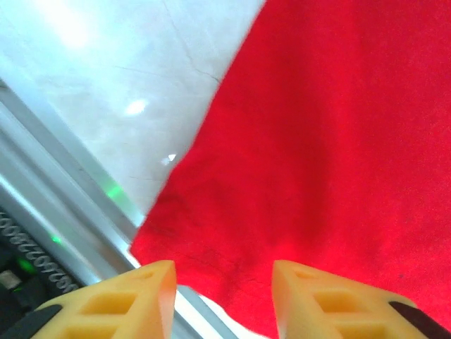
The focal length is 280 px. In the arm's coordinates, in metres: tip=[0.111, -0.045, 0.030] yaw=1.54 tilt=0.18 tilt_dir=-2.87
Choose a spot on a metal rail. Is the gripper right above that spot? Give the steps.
Metal rail: pixel (70, 212)
Going straight down, the gripper lands at: (226, 243)
Offset right in the picture: about -0.077 m
Offset up in the picture: about 0.003 m
Picture right, in the arm's axes = (cos(yaw), sin(yaw)) = (cos(1.54), sin(1.54)) = (0.031, 1.000)
Picture up, in the arm's axes = (-sin(yaw), cos(yaw)) = (-1.000, 0.031)
Move = offset right * picture right + offset up * picture up = -0.077 * (0.031, 1.000) + 0.003 * (-1.000, 0.031) = (-0.005, -0.077) m
Goal = tip + move = (0.111, -0.045) + (-0.005, -0.077) = (0.106, -0.122) m
Distance to move = sqrt((-0.005)^2 + (-0.077)^2) = 0.077 m
Lined up (within 0.02 m)? 0.077 >= 0.02, so no
